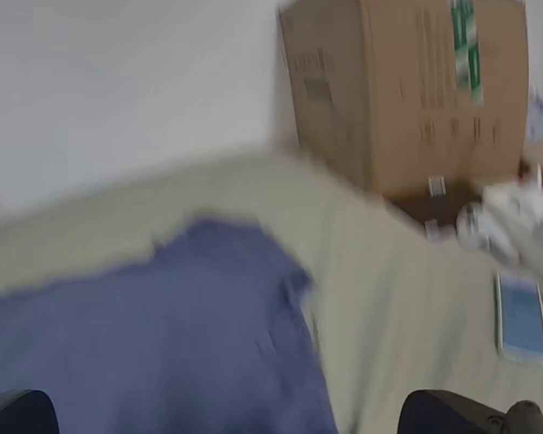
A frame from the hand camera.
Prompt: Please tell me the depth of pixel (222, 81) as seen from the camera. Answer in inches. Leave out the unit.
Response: 41.9

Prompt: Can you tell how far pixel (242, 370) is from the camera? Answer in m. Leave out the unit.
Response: 0.316

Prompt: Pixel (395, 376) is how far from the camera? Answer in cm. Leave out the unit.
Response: 29.7

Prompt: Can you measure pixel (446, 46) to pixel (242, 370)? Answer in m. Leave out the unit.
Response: 0.719

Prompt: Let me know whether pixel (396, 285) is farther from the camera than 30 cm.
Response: yes

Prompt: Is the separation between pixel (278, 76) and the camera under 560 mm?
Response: no

